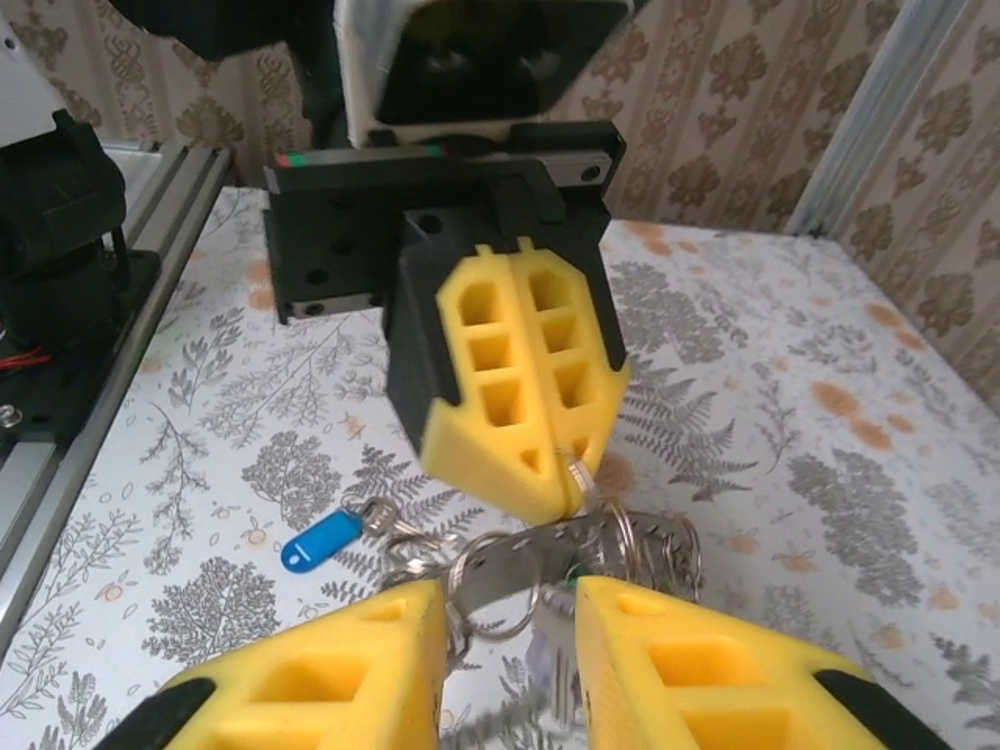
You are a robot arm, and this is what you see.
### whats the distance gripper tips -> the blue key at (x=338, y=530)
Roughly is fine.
28 cm

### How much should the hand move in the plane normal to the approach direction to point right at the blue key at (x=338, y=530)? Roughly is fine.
left: 9 cm, down: 16 cm

